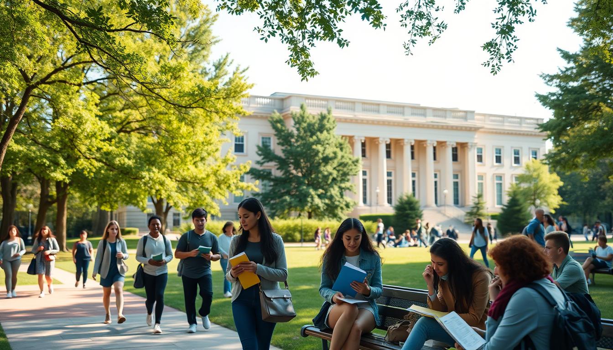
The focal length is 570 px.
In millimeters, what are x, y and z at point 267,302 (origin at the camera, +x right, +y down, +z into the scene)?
(-362, 1199, 5320)

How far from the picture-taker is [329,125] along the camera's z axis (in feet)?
163

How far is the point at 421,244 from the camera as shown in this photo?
41.5m

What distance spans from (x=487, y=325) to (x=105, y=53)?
7902 millimetres

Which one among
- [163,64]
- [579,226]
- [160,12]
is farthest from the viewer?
[579,226]

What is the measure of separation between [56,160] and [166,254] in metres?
14.3

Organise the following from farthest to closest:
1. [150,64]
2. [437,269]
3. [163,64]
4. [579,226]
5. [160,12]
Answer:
[579,226] → [150,64] → [163,64] → [160,12] → [437,269]

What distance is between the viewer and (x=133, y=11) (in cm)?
875

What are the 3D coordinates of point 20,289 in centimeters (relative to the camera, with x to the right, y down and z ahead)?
(-777, 312, 1537)

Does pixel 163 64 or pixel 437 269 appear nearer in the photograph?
pixel 437 269

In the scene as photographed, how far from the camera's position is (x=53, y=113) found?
19969 millimetres

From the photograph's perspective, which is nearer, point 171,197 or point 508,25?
point 508,25

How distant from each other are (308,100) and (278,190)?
11565 millimetres

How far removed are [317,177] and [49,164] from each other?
28.7 m

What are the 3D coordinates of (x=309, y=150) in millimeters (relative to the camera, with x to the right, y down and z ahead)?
(250, -2058, 47719)

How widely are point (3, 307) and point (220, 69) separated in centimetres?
2929

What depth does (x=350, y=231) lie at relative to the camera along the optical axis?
5.62m

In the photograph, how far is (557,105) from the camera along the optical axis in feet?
83.1

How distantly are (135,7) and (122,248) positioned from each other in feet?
13.8

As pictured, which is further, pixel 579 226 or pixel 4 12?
pixel 579 226

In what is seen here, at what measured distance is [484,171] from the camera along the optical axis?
218 ft

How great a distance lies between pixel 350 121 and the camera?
57375mm

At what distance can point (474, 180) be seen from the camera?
6406cm
